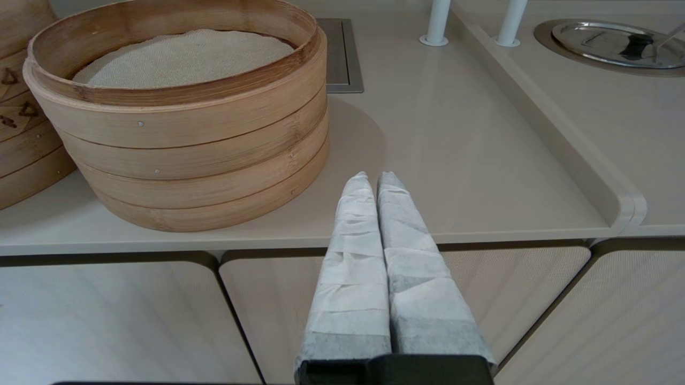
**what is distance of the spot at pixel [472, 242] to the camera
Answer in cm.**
33.9 centimetres

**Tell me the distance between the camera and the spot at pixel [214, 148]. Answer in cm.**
27.1 centimetres

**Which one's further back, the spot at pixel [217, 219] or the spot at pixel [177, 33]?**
the spot at pixel [177, 33]

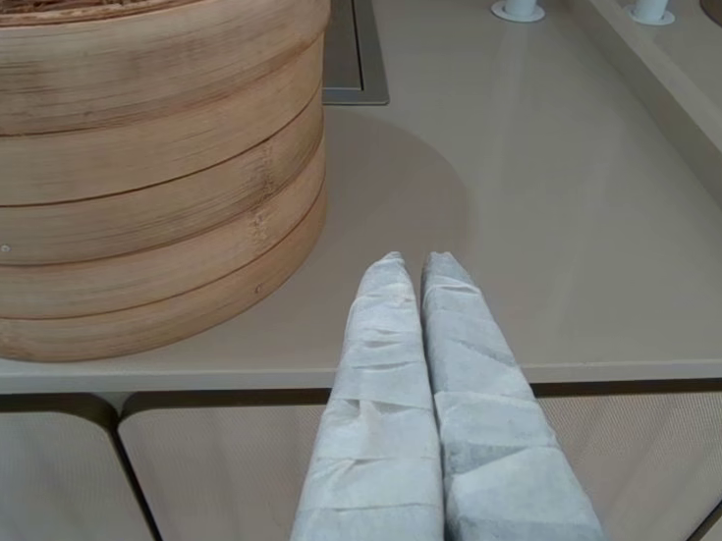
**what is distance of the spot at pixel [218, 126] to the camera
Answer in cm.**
27.6 centimetres

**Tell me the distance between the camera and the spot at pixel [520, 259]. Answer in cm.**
39.3 centimetres

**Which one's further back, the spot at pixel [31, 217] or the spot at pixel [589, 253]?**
the spot at pixel [589, 253]

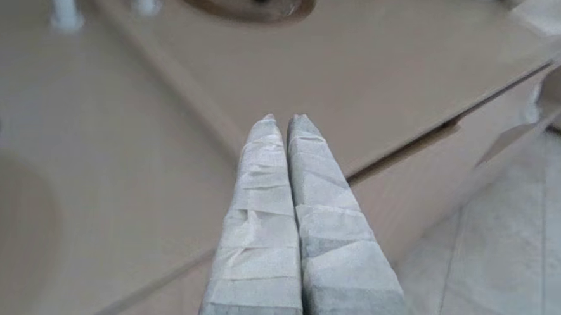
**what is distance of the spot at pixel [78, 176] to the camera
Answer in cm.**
47.5 centimetres

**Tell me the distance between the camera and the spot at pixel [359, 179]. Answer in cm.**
62.2 centimetres

